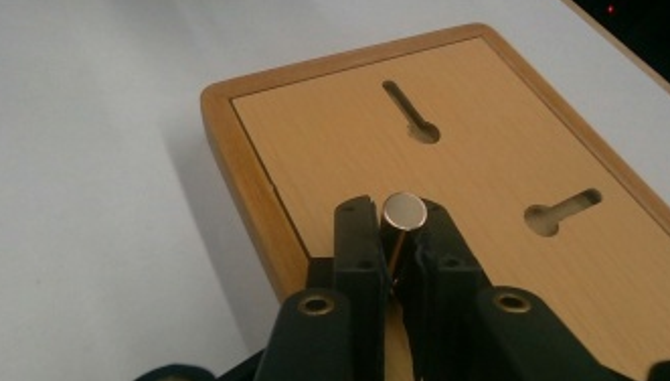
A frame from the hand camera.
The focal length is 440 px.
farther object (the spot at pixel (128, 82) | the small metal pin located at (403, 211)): spot at pixel (128, 82)
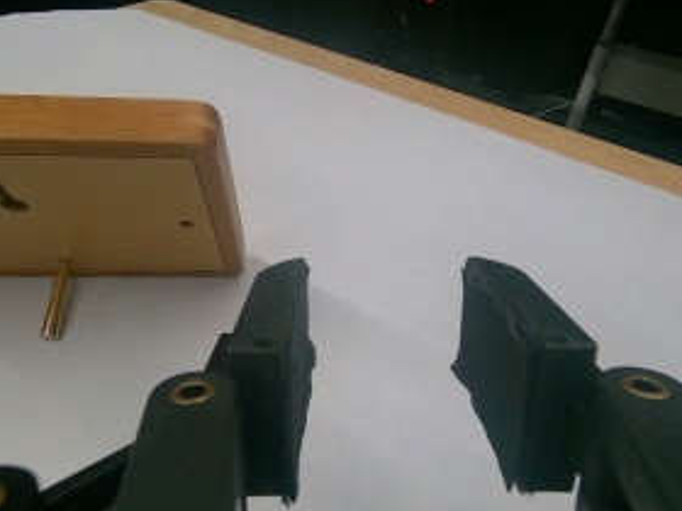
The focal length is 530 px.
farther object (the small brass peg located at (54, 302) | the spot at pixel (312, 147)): spot at pixel (312, 147)
